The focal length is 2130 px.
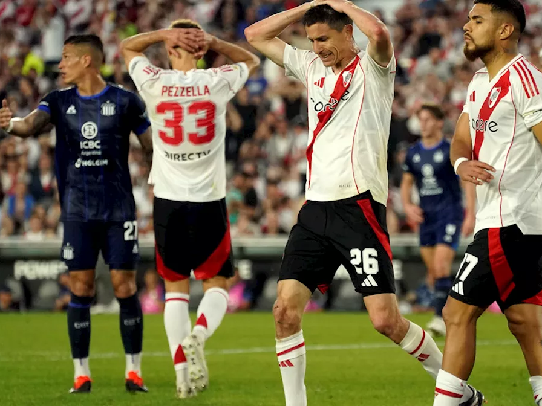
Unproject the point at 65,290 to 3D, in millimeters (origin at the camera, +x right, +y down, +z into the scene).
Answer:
(-3549, 1511, 36934)

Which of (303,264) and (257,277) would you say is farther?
(257,277)

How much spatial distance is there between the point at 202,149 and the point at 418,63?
96.5 ft

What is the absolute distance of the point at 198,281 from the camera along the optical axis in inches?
1384

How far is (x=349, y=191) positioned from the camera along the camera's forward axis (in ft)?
41.5

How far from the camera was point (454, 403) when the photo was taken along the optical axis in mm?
11143

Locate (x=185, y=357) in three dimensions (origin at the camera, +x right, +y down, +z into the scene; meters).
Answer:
(-0.64, 1.16, 15.96)

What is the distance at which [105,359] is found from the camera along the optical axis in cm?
2187

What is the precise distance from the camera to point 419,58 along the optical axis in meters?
47.1

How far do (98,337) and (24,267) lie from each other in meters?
9.98

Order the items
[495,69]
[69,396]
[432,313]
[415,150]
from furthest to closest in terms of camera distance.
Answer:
[432,313]
[415,150]
[69,396]
[495,69]

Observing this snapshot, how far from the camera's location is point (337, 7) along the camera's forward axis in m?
12.4

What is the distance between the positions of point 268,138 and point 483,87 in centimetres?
3161

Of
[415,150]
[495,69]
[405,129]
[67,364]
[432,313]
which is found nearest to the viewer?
[495,69]

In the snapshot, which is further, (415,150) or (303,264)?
(415,150)

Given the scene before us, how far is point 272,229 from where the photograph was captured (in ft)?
123

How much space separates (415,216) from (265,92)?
1994cm

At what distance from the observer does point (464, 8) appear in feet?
163

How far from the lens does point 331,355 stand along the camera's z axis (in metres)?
22.3

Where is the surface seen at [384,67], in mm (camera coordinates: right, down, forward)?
(680, -811, 12788)

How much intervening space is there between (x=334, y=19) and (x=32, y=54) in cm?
3888

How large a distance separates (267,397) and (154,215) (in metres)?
1.77

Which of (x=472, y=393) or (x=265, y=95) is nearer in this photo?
(x=472, y=393)
